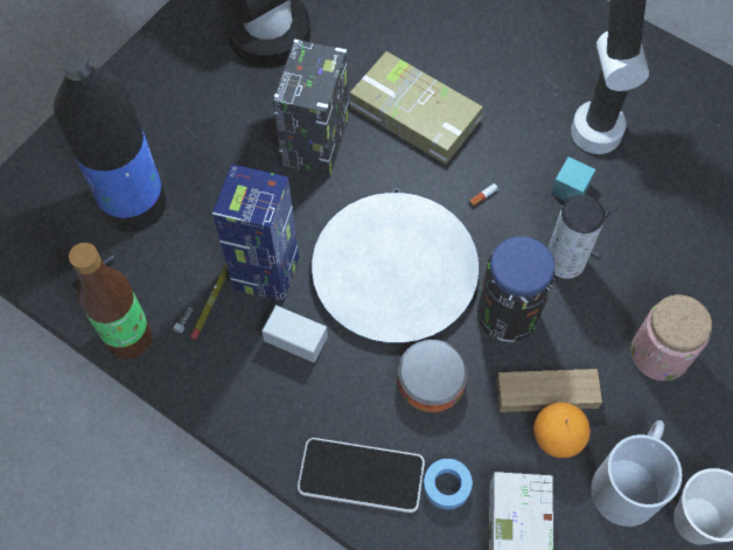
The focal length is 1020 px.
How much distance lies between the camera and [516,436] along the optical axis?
4.094 feet

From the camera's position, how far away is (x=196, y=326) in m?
1.30

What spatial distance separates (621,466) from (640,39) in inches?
20.25

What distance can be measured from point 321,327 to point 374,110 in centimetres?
33.7

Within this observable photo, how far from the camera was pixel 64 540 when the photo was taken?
1891 millimetres

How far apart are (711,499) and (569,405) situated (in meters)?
0.20

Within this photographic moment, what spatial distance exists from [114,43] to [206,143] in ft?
3.54

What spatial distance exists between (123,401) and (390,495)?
945 millimetres

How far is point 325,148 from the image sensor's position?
53.00 inches

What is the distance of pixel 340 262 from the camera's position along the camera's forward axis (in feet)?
4.41

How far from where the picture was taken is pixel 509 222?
1377 mm

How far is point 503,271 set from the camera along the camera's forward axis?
118.2 cm

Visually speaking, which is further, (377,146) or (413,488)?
(377,146)

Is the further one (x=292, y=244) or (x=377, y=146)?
(x=377, y=146)

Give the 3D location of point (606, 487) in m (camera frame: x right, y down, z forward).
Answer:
(0.269, 0.239, 1.147)

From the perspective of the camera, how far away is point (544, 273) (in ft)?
3.87

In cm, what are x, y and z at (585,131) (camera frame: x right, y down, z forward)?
(29.9, -19.6, 139.8)

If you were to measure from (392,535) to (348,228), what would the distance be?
40.5 cm

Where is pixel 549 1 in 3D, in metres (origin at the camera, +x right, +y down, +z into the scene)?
(0.275, -0.412, 1.541)

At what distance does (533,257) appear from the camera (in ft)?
3.90
